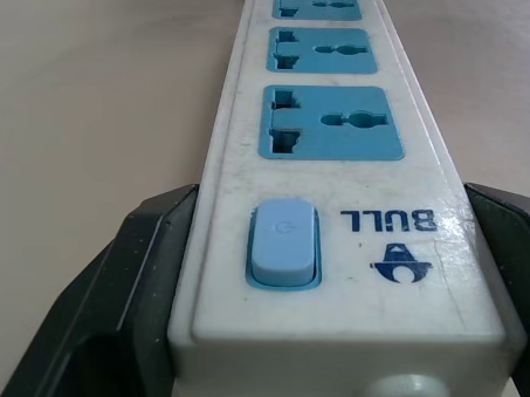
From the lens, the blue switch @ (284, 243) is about 8.0 centimetres away.
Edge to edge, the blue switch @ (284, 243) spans 1.3 centimetres.
